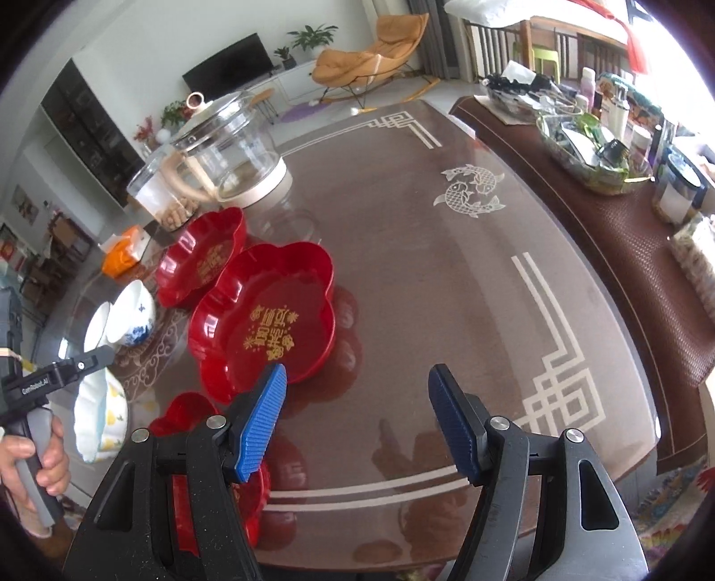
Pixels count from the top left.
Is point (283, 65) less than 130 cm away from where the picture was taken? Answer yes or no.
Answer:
No.
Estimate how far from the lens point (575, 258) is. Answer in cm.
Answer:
21.6 cm.
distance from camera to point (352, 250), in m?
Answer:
0.309 m.
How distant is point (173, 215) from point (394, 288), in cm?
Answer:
49.2 cm.
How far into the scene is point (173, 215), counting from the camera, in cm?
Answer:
47.2 cm.
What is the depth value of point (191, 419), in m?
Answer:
0.239 m.
